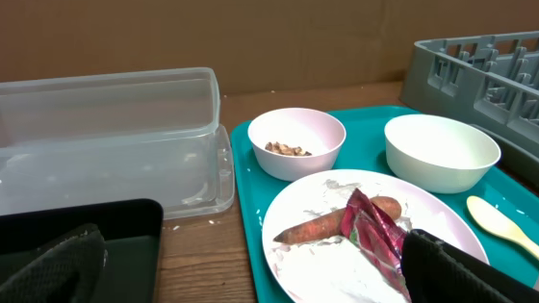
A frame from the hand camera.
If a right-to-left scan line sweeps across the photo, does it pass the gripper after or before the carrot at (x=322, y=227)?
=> after
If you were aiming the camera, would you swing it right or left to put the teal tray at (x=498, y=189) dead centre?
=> right
